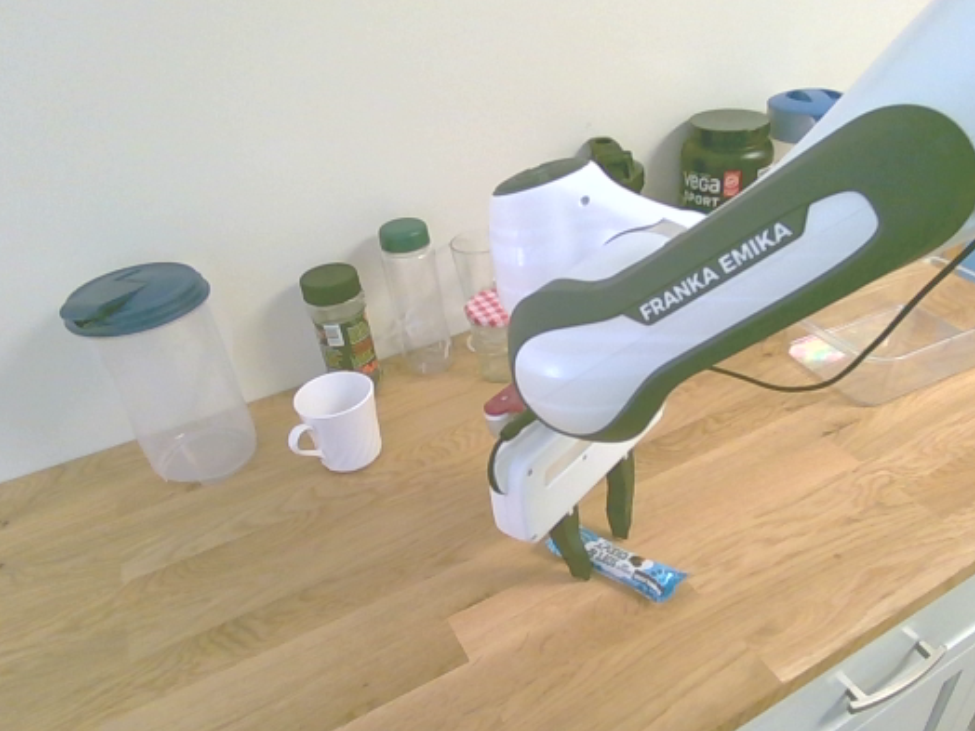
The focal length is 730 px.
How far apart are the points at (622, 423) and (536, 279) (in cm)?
13.7
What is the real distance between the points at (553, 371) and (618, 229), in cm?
12.2
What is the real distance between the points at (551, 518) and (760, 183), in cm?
31.6
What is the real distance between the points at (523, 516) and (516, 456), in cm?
4.5
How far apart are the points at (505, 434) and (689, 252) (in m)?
0.228
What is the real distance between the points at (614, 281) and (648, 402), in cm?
6.6
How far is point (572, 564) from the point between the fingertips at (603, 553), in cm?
4.4
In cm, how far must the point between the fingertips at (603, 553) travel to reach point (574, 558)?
5.1
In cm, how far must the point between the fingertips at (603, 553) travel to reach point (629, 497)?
5.8
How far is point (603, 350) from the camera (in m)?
0.370
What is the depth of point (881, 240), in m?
0.289
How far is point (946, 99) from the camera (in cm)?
27.1
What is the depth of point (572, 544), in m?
0.609
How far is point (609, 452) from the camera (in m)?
0.601
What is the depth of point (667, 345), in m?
0.355
